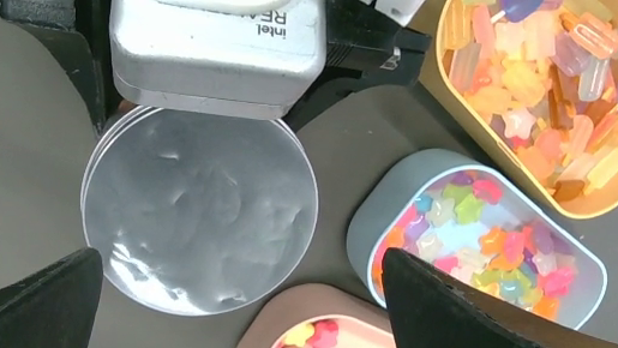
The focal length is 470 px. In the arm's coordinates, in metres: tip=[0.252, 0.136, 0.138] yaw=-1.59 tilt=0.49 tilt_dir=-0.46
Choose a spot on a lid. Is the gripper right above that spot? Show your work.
Lid: at (199, 203)
Spot straight below the gripper: (228, 233)
Gap right in the picture ≈ -0.010 m
Gap up in the picture ≈ 0.013 m
Picture right, in the arm's axes = (cos(yaw), sin(yaw)) = (cos(-1.59), sin(-1.59)) = (-0.019, -1.000)
Picture up, in the arm's axes = (-sin(yaw), cos(yaw)) = (1.000, -0.019)
Move = gap right * picture right + gap up * picture up = -0.010 * (-0.019, -1.000) + 0.013 * (1.000, -0.019) = (0.013, 0.010) m
Goal = tip + move = (0.252, 0.136) + (0.013, 0.010) = (0.265, 0.146) m
Length of the move = sqrt(0.013^2 + 0.010^2) = 0.016 m
Lined up (within 0.02 m)? 0.016 < 0.02, so yes
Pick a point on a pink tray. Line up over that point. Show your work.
Pink tray: at (365, 341)
Spot straight below the gripper: (228, 233)
Gap right in the picture ≈ 0.119 m
Gap up in the picture ≈ -0.155 m
Picture right, in the arm's axes = (cos(yaw), sin(yaw)) = (cos(-1.59), sin(-1.59)) = (-0.019, -1.000)
Picture up, in the arm's axes = (-sin(yaw), cos(yaw)) = (1.000, -0.019)
Move = gap right * picture right + gap up * picture up = 0.119 * (-0.019, -1.000) + (-0.155) * (1.000, -0.019) = (-0.157, -0.116) m
Goal = tip + move = (0.252, 0.136) + (-0.157, -0.116) = (0.095, 0.020) m
Length of the move = sqrt((-0.157)^2 + (-0.116)^2) = 0.195 m
Lined up before moving (within 0.02 m)? 0.195 >= 0.02, so no
